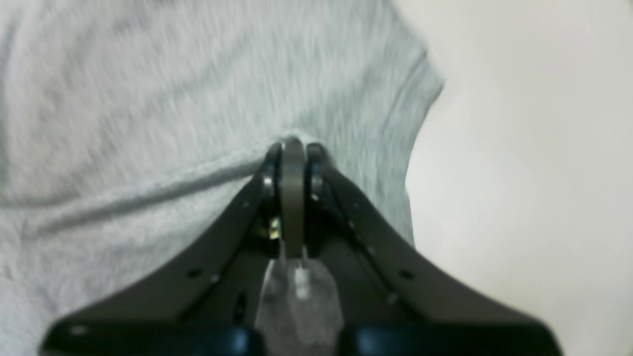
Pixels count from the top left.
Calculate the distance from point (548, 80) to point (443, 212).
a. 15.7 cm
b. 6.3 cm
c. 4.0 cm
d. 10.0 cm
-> d. 10.0 cm
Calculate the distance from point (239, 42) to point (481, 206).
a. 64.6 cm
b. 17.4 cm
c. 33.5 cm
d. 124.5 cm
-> b. 17.4 cm
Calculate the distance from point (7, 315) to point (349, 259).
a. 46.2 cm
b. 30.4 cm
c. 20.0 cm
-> c. 20.0 cm
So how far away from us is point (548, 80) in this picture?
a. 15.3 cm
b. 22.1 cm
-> a. 15.3 cm
